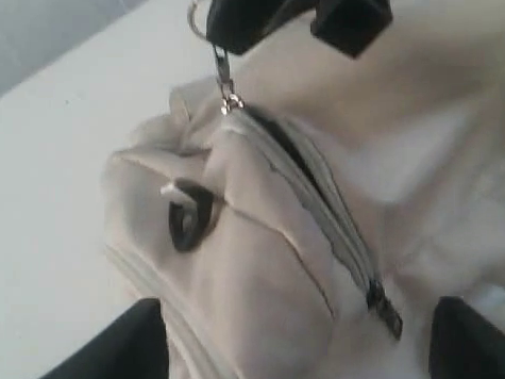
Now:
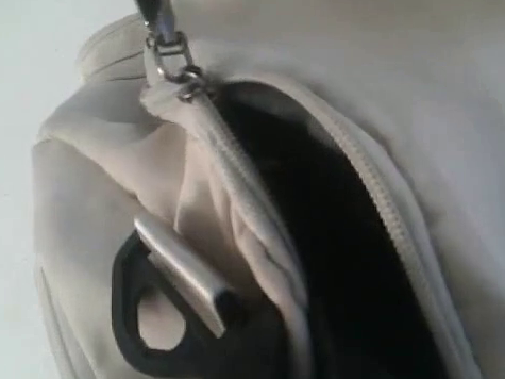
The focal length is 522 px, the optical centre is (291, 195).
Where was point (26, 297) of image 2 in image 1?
[6, 347]
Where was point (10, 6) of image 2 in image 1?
[29, 108]
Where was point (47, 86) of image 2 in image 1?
[56, 172]
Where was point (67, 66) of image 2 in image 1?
[79, 158]
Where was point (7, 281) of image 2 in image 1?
out of view
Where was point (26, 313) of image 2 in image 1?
[3, 362]
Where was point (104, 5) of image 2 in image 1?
[120, 117]
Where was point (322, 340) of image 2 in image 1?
on the gripper
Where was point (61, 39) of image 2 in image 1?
[76, 138]
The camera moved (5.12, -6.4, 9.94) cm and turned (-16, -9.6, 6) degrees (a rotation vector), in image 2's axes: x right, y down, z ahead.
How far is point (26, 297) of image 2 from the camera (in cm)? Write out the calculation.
In image 1: (6, 347)
Lens distortion: small
Corrected for the turn = (6, 347) rotated by (16, 9.6, -6) degrees = (129, 213)
Disparity in x = 129 - 26 = 103 px
Pixels from centre = 129 - 291 = -162 px
Depth = (focal length · move right - pixels from centre · move ahead) / disparity = (522 · 5.12 - (-162) · 9.94) / 103 = (2672.64 - (-1610.28)) / 103 = 4282.92 / 103 = 41.6 cm
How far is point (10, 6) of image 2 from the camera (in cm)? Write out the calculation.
In image 1: (29, 108)
Lens distortion: small
Corrected for the turn = (29, 108) rotated by (16, 9.6, -6) degrees = (100, -16)
Disparity in x = 100 - 10 = 90 px
Pixels from centre = 100 - 291 = -191 px
Depth = (focal length · move right - pixels from centre · move ahead) / disparity = (522 · 5.12 - (-191) · 9.94) / 90 = (2672.64 - (-1898.54)) / 90 = 4571.18 / 90 = 50.8 cm
